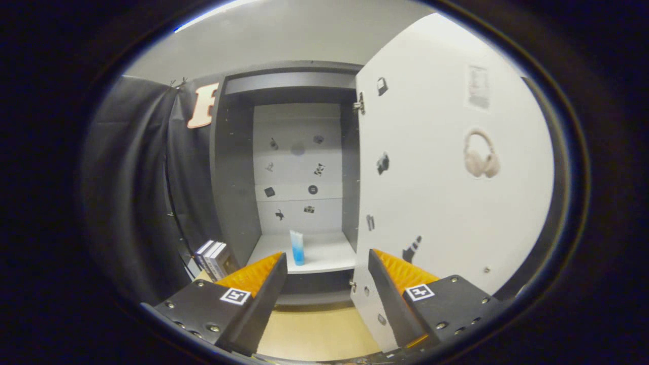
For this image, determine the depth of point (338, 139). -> 63.6 cm
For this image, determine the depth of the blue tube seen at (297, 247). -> 42.8 cm
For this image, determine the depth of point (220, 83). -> 29.8 cm
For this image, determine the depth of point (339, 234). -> 62.5 cm
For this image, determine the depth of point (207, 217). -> 69.8 cm
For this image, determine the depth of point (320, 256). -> 47.8 cm
